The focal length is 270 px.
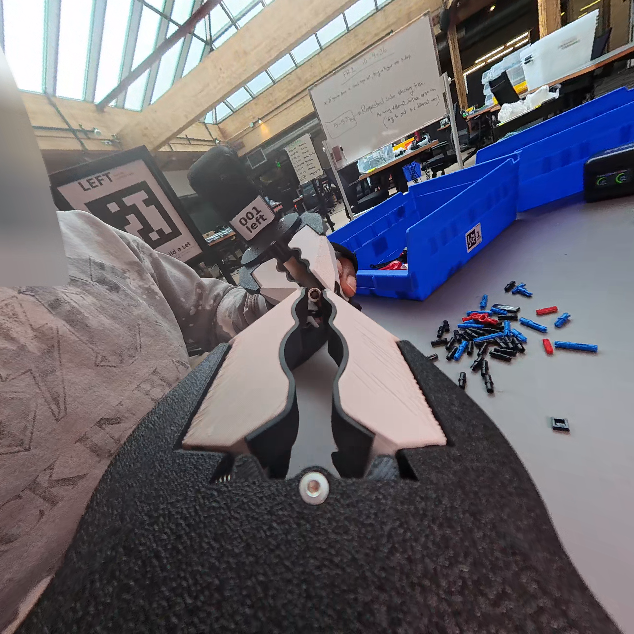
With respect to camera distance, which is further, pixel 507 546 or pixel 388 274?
pixel 388 274

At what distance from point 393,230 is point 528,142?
1.113 feet

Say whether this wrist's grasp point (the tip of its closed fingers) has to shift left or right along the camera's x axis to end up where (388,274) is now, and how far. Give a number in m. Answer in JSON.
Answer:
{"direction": "right", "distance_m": 0.095}

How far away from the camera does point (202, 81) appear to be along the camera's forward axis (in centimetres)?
467.9

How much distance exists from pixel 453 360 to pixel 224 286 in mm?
357

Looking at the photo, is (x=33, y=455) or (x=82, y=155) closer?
(x=33, y=455)

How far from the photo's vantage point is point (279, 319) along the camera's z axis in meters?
0.11

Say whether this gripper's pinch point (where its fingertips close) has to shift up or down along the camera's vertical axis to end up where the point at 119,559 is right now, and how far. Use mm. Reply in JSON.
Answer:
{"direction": "down", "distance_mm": 53}

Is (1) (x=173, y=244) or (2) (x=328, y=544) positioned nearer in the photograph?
(2) (x=328, y=544)

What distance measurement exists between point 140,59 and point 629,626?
7127 millimetres

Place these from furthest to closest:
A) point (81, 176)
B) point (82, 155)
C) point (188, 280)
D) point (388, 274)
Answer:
point (82, 155) → point (81, 176) → point (188, 280) → point (388, 274)

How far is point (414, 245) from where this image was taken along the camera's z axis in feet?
1.03

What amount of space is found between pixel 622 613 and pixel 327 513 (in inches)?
6.00

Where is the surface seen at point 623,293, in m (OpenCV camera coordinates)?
(0.267, -0.020, 0.231)

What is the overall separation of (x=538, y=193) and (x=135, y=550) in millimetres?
619

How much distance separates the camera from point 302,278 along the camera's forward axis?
0.790 ft

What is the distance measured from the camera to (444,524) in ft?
0.15

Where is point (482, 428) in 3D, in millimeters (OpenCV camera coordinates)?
(42, 28, 67)

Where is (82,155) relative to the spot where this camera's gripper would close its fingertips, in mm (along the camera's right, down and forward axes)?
(-3900, -2674, 4262)

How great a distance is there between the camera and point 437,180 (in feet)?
1.72

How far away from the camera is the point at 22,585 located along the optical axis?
18.4 centimetres

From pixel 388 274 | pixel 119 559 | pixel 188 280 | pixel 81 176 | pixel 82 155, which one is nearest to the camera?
pixel 119 559

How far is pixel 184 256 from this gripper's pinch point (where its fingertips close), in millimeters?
735

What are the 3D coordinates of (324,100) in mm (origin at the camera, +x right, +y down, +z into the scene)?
(55, -1678, 2065)

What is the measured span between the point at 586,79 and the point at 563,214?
10.582 feet

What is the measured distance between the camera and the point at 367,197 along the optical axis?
3.23 metres

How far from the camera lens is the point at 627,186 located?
1.170ft
